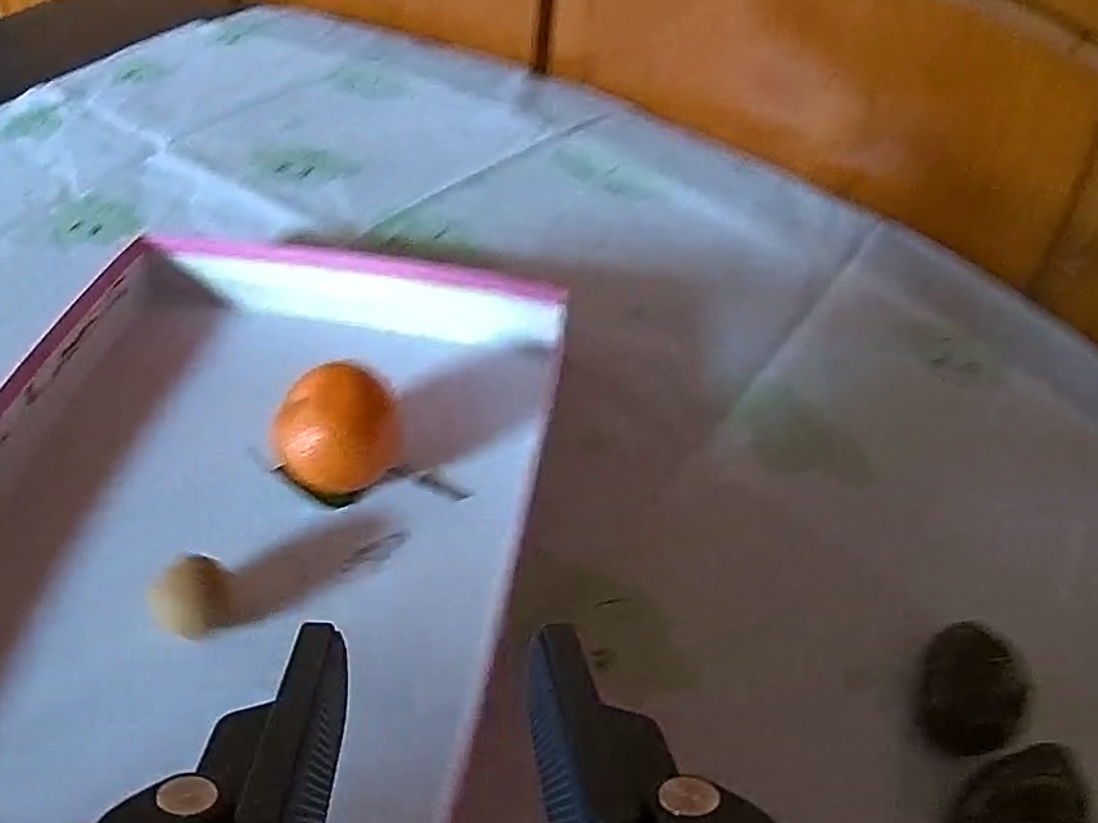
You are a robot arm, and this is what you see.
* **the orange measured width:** 4.3 centimeters.
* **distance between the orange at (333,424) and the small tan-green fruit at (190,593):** 6.6 centimeters.
